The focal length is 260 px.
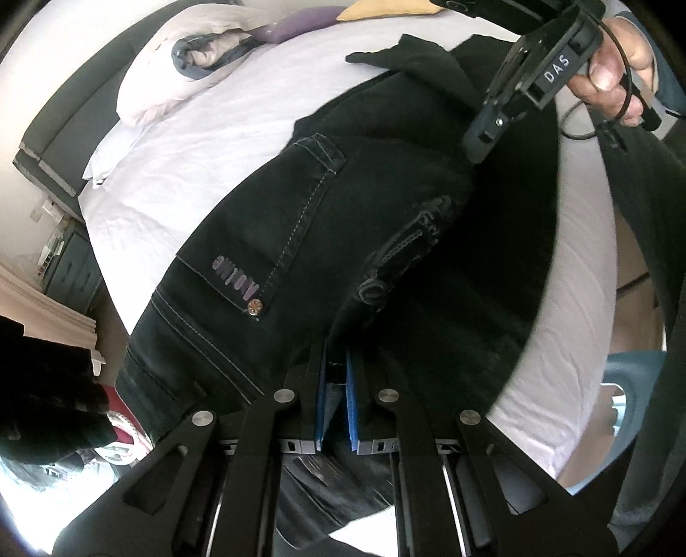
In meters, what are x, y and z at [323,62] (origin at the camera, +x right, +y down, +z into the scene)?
(-0.040, -0.588, 0.541)

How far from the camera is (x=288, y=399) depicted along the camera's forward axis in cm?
7.5

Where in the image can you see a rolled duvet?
[180, 64]

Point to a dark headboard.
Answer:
[72,115]

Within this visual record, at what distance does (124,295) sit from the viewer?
34.0 cm

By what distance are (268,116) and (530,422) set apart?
602mm

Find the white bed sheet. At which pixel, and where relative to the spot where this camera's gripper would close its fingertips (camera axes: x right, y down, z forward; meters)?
[206, 142], offset (-0.298, -0.343, 0.352)

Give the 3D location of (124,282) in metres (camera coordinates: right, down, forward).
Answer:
(-0.377, 0.005, 0.354)

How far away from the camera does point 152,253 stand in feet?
1.166

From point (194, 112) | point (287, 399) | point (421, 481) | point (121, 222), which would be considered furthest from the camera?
point (194, 112)

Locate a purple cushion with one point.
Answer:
(296, 23)

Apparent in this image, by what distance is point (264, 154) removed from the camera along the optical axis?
1.240 ft

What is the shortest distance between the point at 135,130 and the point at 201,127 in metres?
0.745

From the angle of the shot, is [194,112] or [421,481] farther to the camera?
[194,112]

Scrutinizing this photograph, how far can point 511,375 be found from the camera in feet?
0.509

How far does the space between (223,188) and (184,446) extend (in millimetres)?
392

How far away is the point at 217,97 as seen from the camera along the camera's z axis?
0.633m

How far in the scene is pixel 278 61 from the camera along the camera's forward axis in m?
0.654

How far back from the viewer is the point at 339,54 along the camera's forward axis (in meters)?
0.556

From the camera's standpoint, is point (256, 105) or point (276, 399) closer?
point (276, 399)

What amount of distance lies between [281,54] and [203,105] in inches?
14.01
